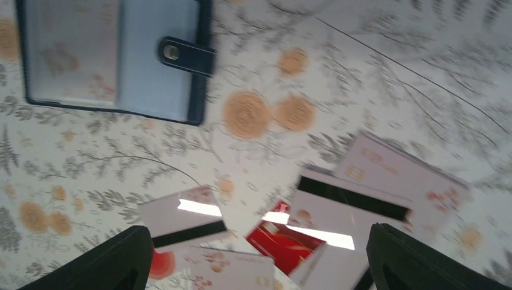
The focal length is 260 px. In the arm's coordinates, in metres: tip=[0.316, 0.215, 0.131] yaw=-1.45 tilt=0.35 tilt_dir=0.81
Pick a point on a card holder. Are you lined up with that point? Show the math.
Card holder: at (128, 66)
Where the gripper would land: (298, 162)
Gap right in the image ≈ -0.143 m
Gap up in the image ≈ 0.082 m
Image right, in the arm's axes = (cos(yaw), sin(yaw)) = (cos(-1.45), sin(-1.45)) = (0.121, -0.993)
Image up, in the arm's axes = (-sin(yaw), cos(yaw)) = (0.993, 0.121)
Move = gap right * image right + gap up * image up = -0.143 * (0.121, -0.993) + 0.082 * (0.993, 0.121) = (0.064, 0.152) m
New position = tip + move = (0.316, 0.215) + (0.064, 0.152) = (0.380, 0.367) m
Length of the move = sqrt(0.064^2 + 0.152^2) = 0.165 m
Lined up (within 0.02 m)? 0.165 >= 0.02, so no
